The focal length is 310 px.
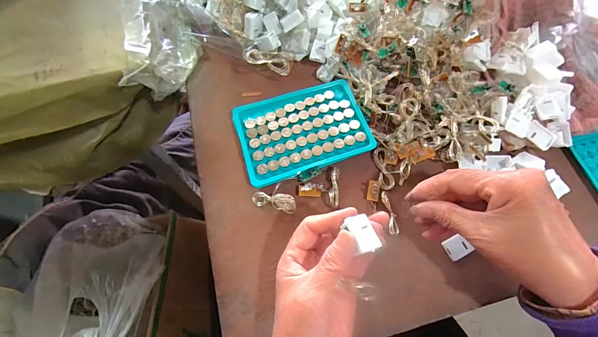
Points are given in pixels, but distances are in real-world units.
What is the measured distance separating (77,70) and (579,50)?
1.855 ft

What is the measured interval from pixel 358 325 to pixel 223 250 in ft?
0.450

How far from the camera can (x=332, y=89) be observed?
0.344 meters

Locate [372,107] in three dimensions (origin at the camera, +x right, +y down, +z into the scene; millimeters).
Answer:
(78, -64, 323)

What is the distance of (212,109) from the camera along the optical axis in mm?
359

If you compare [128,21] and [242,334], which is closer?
[242,334]

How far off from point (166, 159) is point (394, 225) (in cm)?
43.6

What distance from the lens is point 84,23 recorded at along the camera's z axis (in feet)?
1.209

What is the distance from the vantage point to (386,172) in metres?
0.313

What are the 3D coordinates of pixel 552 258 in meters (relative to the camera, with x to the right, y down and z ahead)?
(0.163, 0.058, 0.192)

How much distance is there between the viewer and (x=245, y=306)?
269 mm

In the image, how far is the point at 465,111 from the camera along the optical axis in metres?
0.305

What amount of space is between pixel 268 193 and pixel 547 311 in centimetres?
23.4

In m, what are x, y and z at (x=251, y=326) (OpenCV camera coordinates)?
(-0.041, 0.136, 0.262)

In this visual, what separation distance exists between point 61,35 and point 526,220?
1.617 feet

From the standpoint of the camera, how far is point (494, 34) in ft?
1.046

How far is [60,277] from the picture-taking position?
46.4 centimetres

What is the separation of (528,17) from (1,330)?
0.945 m

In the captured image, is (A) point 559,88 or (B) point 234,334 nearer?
(B) point 234,334

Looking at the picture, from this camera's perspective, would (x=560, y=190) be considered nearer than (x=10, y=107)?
Yes

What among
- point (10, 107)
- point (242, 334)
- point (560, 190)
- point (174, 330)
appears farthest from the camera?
point (174, 330)

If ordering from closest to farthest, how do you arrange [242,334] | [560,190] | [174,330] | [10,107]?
[242,334] < [560,190] < [10,107] < [174,330]

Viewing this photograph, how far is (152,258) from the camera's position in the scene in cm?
46.8
